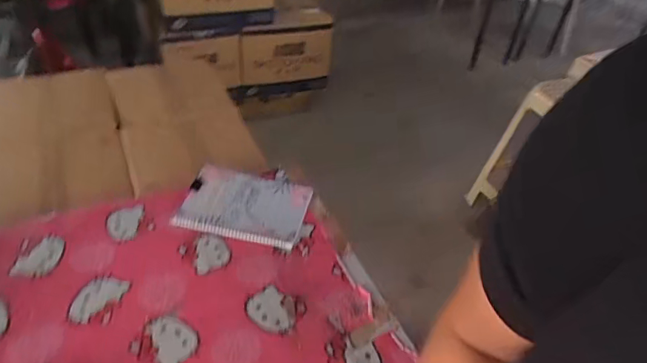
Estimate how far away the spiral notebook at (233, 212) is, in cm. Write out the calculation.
Edge pixels: (188, 192), (304, 218)
Real size ≈ 21.9 cm
Size in the image = √((304 - 188)² + (218 - 192)²) = 119 px
Focal length ≈ 460 px
Distance = focal length × real size / size in the image = 460 × 21.9 / 119 = 84.7 cm
